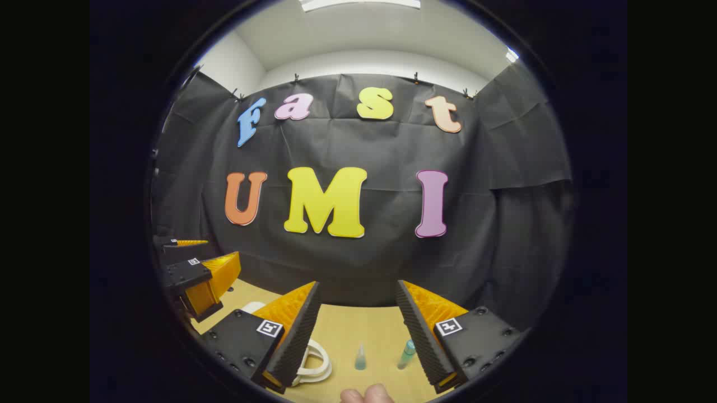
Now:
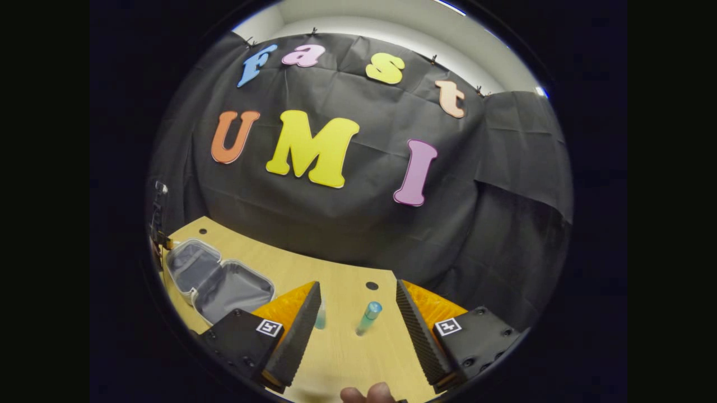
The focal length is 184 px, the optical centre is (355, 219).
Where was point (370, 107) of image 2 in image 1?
[372, 148]
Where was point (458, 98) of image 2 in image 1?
[451, 111]
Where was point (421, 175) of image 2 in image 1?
[438, 204]
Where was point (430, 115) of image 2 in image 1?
[431, 140]
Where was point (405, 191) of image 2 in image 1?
[426, 224]
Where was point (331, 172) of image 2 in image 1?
[349, 223]
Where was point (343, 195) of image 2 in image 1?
[366, 242]
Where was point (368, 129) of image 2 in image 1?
[375, 171]
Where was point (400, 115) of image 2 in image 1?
[402, 148]
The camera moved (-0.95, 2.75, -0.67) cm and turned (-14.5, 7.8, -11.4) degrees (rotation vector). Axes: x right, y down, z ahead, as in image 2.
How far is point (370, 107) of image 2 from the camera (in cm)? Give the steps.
Same point in image 1: (372, 148)
Lens distortion: too large to triangulate
Depth by eye ≈ 65.8 cm
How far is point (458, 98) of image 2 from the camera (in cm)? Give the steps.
Same point in image 1: (451, 111)
Lens distortion: too large to triangulate
Depth by eye ≈ 66.2 cm
